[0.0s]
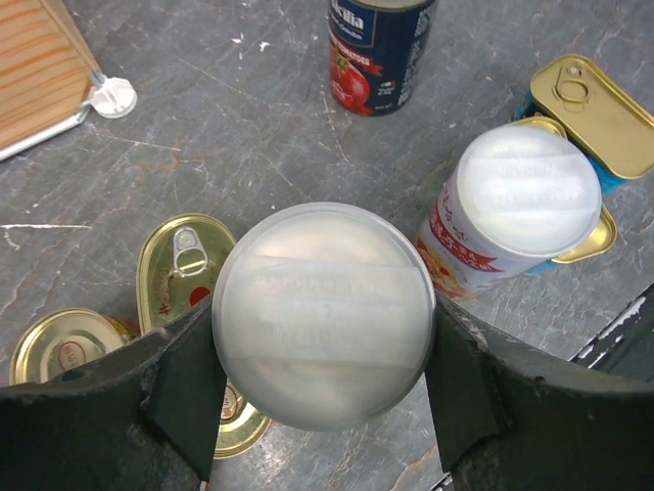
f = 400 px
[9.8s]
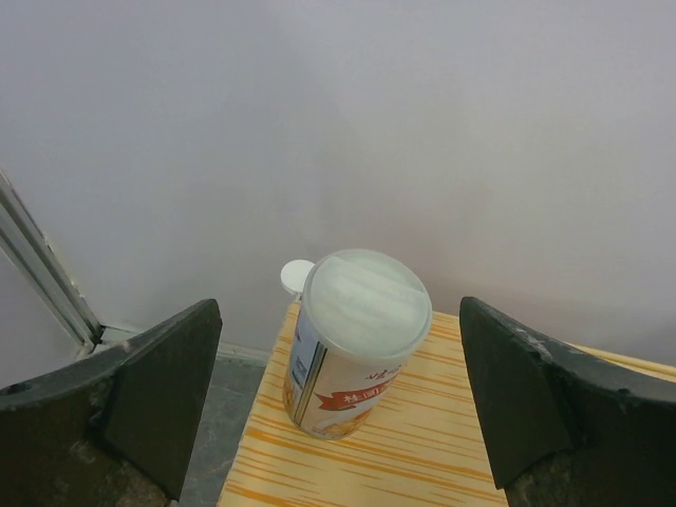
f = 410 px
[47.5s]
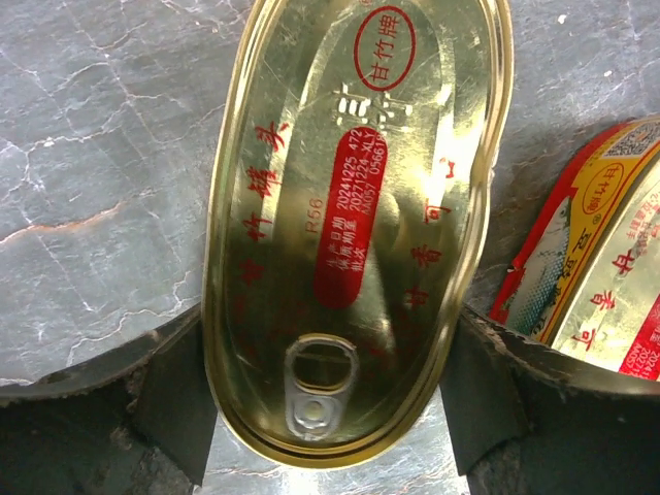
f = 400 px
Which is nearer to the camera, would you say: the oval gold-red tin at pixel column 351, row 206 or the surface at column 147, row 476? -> The surface at column 147, row 476
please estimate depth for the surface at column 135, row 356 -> About 89 mm
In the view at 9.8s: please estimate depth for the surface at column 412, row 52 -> About 287 mm
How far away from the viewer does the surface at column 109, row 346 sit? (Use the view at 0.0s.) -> About 234 mm
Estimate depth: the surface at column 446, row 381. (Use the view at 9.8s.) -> About 317 mm
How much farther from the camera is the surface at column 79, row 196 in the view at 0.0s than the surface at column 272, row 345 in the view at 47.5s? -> 195 mm
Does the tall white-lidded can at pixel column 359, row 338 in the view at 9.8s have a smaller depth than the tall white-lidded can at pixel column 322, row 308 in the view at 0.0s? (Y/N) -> N
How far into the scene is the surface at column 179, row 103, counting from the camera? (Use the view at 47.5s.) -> About 136 mm
